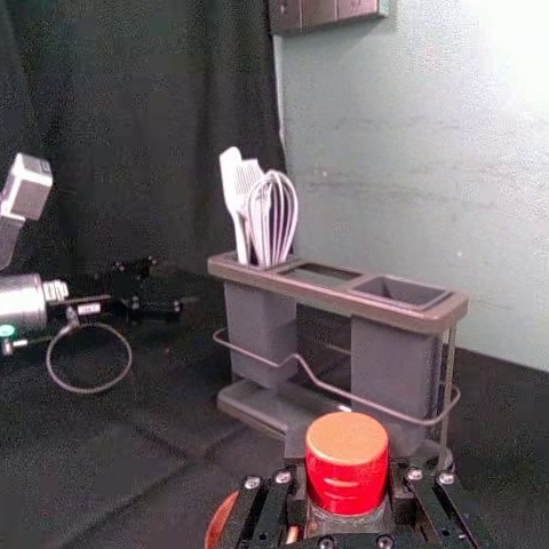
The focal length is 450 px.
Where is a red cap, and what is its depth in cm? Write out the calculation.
Pixel: (347, 462)
Endpoints: (347, 412), (347, 516)
Apparent span = 516 − 412 = 104 px
True span ≈ 2.9 cm
Depth = focal length × true span / apparent span = 450 × 2.9 / 104 = 12.5 cm
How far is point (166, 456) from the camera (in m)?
0.404
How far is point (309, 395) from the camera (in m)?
0.467
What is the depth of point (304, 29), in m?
0.908
